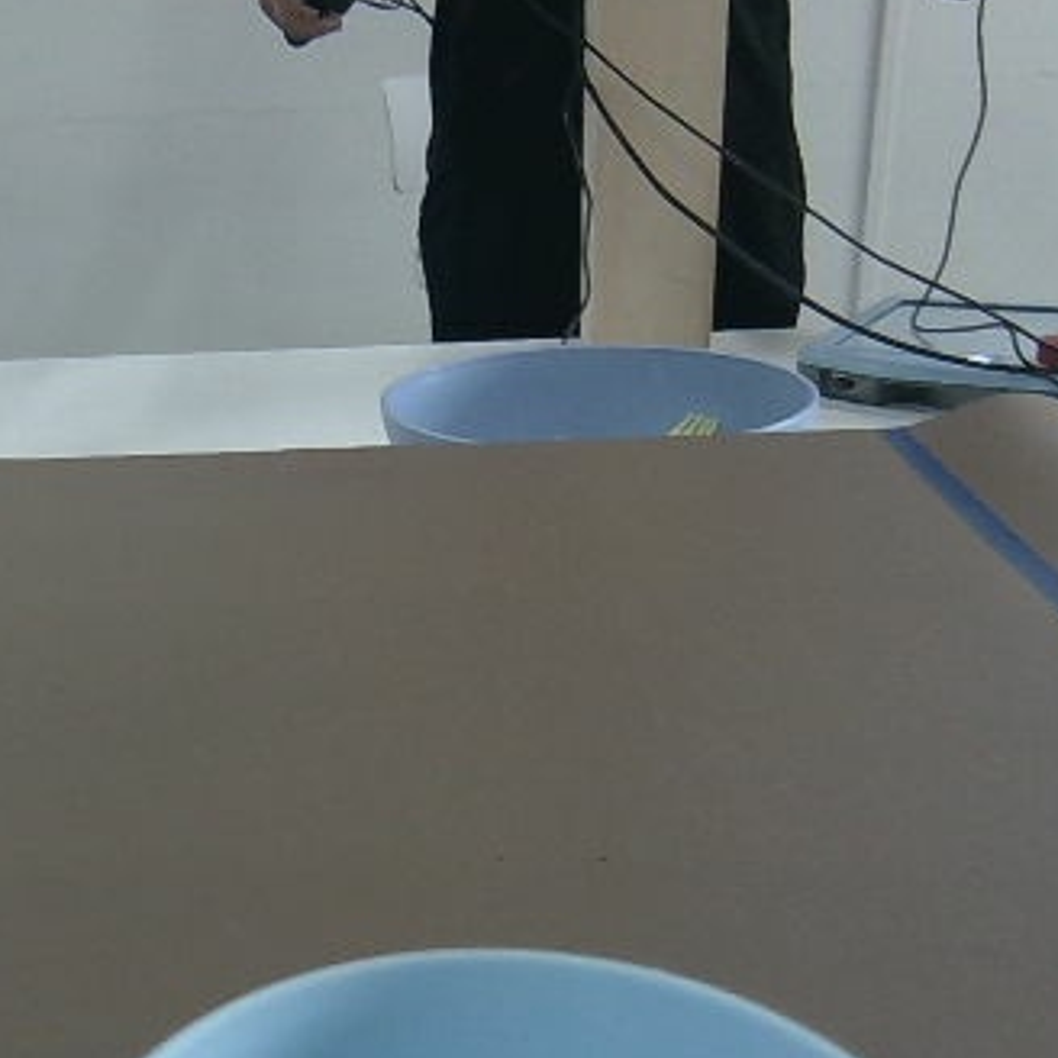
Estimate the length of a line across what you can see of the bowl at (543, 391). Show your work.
Real span ≈ 19.7 cm
Edges: (381, 398), (807, 383)
Span in pixels = √((807 - 381)² + (398 - 383)²) = 426 px
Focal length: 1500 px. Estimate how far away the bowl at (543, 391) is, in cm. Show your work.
Distance = focal length · real span / span in pixels = 1500 · 19.7 / 426 = 69.4 cm
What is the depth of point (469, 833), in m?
0.324
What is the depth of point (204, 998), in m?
0.276
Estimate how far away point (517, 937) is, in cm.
29.0
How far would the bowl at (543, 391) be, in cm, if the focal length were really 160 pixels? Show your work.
Distance = focal length · real span / span in pixels = 160 · 19.7 / 426 = 7.4 cm
